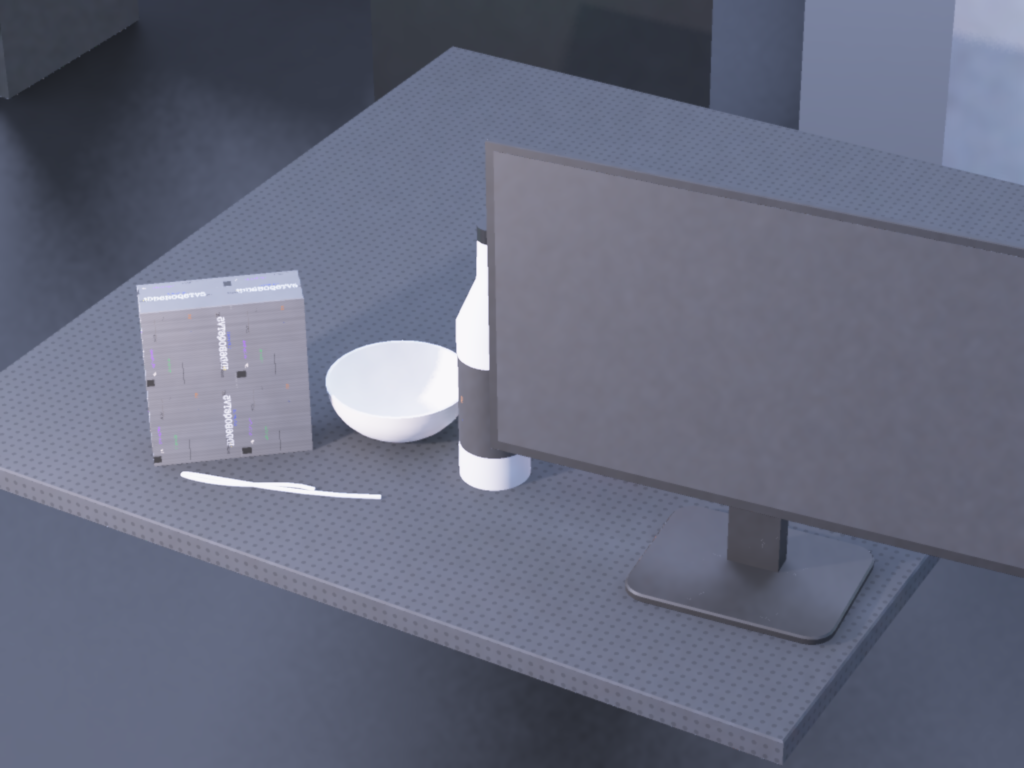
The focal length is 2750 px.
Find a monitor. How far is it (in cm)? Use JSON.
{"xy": [758, 378], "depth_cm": 264.6}
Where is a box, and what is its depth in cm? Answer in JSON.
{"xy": [226, 367], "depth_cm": 290.7}
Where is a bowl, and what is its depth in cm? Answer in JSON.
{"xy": [395, 390], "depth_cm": 306.1}
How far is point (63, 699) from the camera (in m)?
3.72
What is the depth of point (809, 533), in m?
2.82
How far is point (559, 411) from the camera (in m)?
2.77
